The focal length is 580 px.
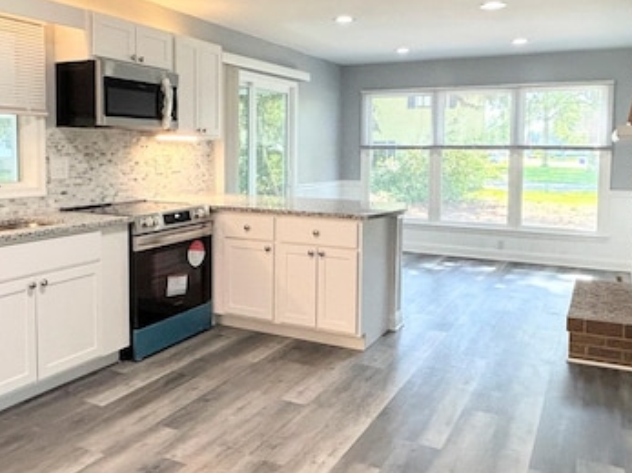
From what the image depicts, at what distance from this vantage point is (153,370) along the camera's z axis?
3.45m

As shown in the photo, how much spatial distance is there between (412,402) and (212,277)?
68.8 inches

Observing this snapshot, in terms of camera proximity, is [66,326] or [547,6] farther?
[547,6]

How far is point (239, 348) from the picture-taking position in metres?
3.86

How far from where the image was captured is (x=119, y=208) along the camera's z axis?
151 inches

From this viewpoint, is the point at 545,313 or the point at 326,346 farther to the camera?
the point at 545,313

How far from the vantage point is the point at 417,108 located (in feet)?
23.7

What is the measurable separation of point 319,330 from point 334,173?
12.8 feet

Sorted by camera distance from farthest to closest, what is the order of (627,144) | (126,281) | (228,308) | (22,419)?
(627,144) > (228,308) > (126,281) > (22,419)

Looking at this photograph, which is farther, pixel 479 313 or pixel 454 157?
pixel 454 157

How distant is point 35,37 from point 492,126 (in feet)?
16.9

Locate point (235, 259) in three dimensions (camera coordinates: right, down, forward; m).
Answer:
(-0.56, 0.15, 4.12)

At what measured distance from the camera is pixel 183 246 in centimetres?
386

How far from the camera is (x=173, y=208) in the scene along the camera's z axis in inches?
151

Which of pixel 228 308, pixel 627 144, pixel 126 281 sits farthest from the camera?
pixel 627 144

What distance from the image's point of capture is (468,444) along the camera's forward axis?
269 cm

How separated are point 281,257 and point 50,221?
4.81 ft

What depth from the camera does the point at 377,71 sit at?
7329mm

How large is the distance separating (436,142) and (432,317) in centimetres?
321

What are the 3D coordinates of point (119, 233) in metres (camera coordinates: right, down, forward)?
(-1.14, -0.02, 3.39)

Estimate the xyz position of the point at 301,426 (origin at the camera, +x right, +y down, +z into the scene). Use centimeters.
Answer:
(-7, 88, 283)

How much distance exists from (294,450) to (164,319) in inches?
58.5

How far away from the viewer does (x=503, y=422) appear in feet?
9.52
